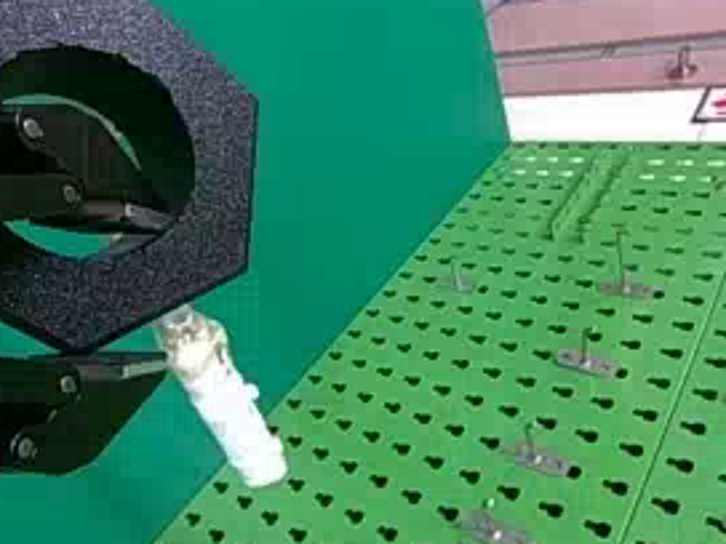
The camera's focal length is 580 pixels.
Q1. Find the depth of the spot at pixel column 489, row 150. [centimetres]
A1. About 119 centimeters.

Q2. Please give distance of the spot at pixel column 489, row 150 from the spot at pixel column 633, row 108. [centimetres]
A2. About 51 centimeters.

Q3. Tell me whether the spot at pixel column 516, row 49 is closer to the camera than the spot at pixel column 316, row 334. Yes or no?
A3. No.

Q4. Length of the straight line joining the spot at pixel column 516, row 49 and the spot at pixel column 326, row 518 (centimetres)?
A4. About 179 centimeters.

Q5. Compute the depth of the spot at pixel column 326, row 518 in camera coordinates. [centimetres]
A5. About 67 centimeters.

Q6. Camera-to-spot at pixel column 537, row 17 range (centimetres)?
A6. About 215 centimeters.

